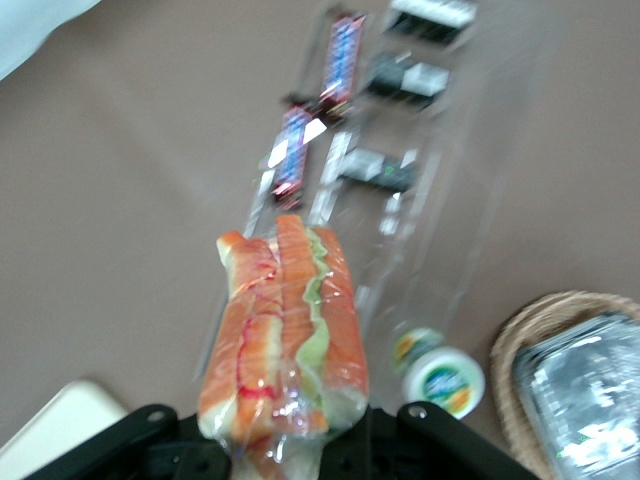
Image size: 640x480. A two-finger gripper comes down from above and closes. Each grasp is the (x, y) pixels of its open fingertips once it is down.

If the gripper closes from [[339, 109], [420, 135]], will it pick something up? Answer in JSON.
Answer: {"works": false, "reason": "misses"}

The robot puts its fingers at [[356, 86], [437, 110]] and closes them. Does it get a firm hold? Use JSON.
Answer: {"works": true}

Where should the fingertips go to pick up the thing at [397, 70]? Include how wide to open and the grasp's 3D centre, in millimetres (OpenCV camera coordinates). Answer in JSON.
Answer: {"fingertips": [[369, 57], [439, 107]], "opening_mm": 89, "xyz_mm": [84, -165, 401]}

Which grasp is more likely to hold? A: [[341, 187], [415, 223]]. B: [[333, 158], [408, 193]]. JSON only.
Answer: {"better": "B", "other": "slips"}

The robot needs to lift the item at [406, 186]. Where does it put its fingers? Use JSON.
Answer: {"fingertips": [[365, 199], [378, 150]]}

